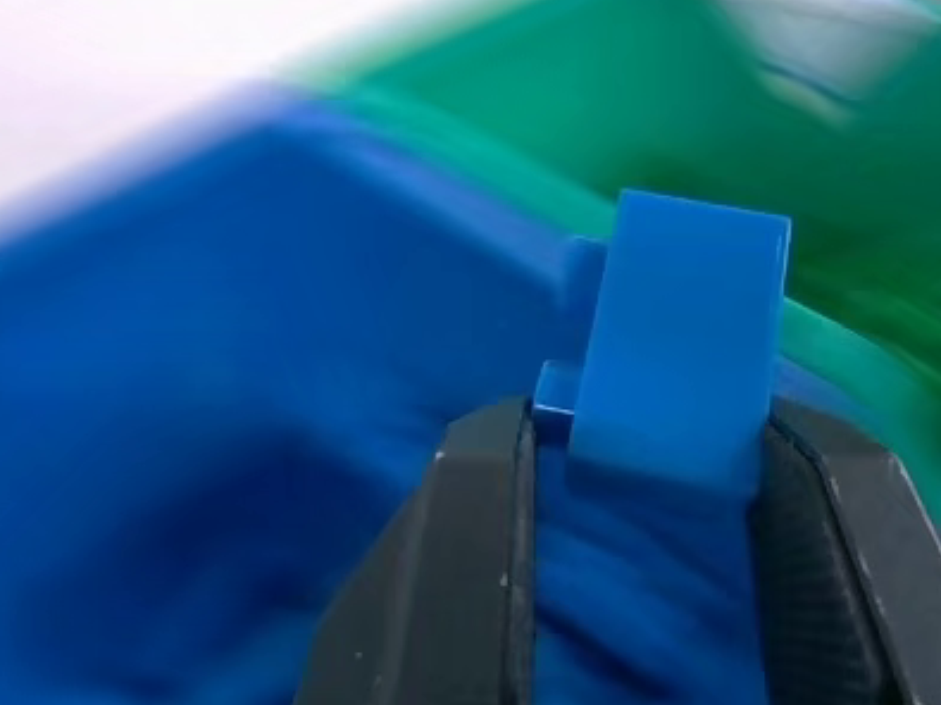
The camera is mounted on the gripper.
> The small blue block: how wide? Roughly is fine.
2 cm.
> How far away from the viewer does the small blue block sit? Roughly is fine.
9 cm.
